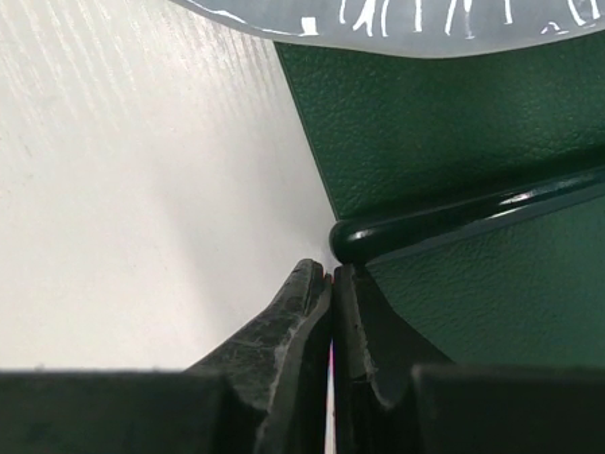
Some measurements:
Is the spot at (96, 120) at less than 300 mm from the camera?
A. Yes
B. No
A
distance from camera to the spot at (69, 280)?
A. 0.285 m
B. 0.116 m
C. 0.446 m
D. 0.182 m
D
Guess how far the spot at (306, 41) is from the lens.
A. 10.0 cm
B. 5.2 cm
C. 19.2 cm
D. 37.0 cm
A
